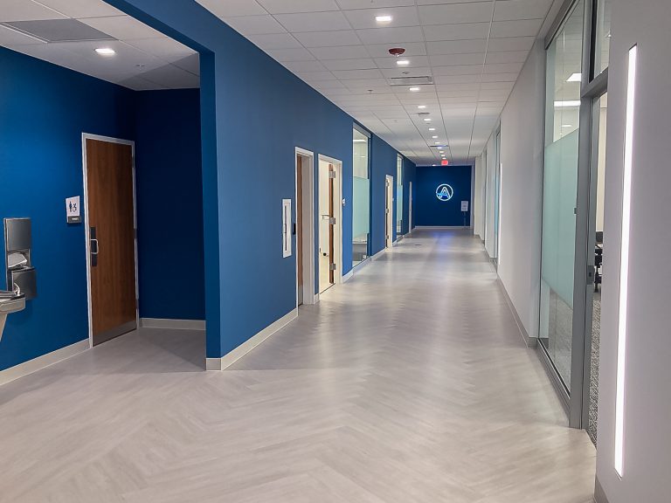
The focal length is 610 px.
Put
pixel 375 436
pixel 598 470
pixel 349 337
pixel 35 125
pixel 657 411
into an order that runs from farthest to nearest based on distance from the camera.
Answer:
pixel 349 337
pixel 35 125
pixel 375 436
pixel 598 470
pixel 657 411

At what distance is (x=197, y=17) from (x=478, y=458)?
3690 millimetres

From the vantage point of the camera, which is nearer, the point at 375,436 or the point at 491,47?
the point at 375,436

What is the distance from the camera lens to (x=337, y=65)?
665cm

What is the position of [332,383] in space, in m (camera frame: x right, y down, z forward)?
(-0.02, 1.06, 4.83)

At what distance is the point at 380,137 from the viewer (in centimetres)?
1452

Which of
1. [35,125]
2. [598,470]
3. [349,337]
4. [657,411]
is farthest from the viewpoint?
[349,337]

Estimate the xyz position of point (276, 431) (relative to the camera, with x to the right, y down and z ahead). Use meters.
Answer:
(-0.37, 1.15, 3.84)

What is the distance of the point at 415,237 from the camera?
876 inches

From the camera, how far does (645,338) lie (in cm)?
225

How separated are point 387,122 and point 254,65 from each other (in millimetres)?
6094

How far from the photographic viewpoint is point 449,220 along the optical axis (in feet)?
94.6

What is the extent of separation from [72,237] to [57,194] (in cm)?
46

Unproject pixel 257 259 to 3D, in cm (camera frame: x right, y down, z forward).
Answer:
(-80, 8, 618)

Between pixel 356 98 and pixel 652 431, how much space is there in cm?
734

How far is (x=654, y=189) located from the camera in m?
2.16

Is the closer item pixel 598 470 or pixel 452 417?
pixel 598 470

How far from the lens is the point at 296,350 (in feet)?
19.4

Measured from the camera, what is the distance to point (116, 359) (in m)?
5.65

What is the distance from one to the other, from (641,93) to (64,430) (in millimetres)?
3772

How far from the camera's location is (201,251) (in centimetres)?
694

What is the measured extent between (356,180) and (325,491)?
30.8 ft

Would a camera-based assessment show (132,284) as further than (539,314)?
Yes
